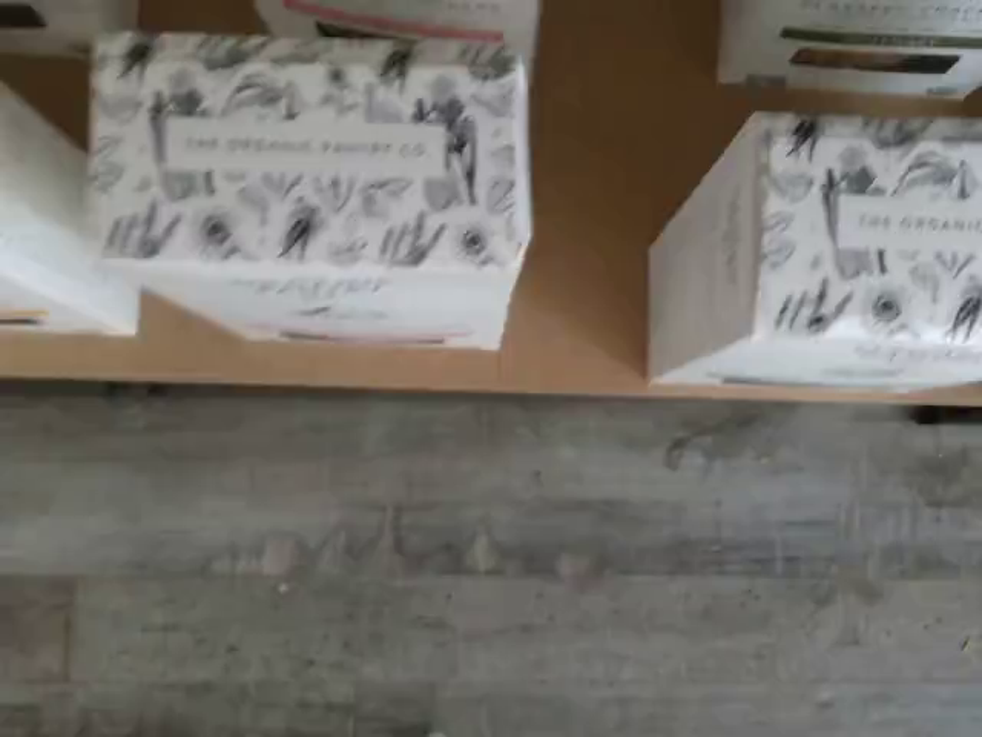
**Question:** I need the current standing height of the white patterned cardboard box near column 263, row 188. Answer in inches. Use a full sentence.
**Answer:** The white patterned cardboard box near column 263, row 188 stands 7.4 inches high.

